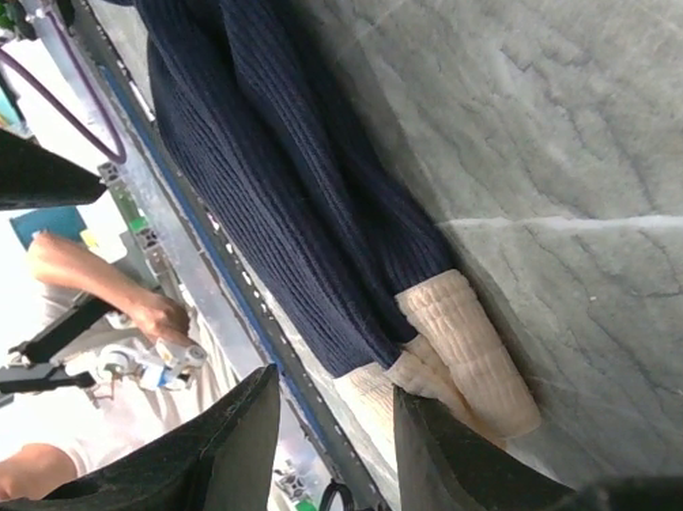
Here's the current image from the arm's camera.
* **the navy cloth at (x=340, y=242) side-to-side offset from the gripper axis:** 0.2 cm to the right
* **the navy cloth at (x=340, y=242) depth along approach from the jaw tips:** 0.9 cm
